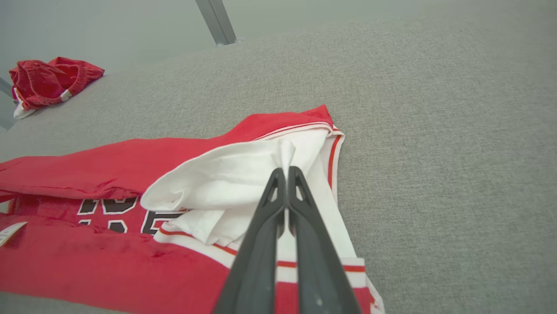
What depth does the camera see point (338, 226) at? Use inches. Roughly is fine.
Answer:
About 6 inches.
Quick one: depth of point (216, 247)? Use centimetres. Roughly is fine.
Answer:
It's 16 centimetres away.
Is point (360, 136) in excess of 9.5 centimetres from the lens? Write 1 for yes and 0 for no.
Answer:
1
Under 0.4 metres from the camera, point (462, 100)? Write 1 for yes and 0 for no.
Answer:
1
